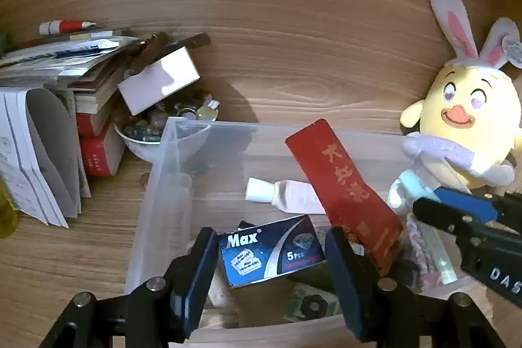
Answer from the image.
Taking its longest dimension, the blue Max box seen at x=270, y=255 measures about 0.05 meters.
